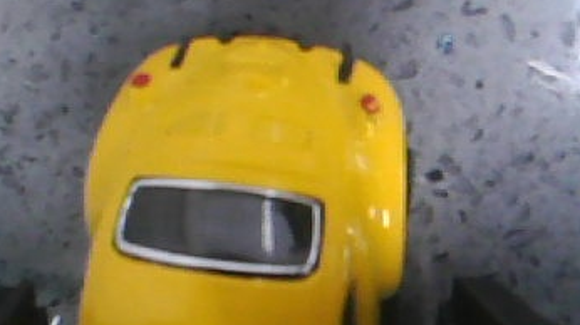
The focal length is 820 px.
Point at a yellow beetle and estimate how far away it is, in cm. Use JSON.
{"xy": [247, 186], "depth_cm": 10.0}
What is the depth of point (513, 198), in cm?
12.2
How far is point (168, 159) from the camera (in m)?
0.104
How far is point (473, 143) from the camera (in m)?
0.121
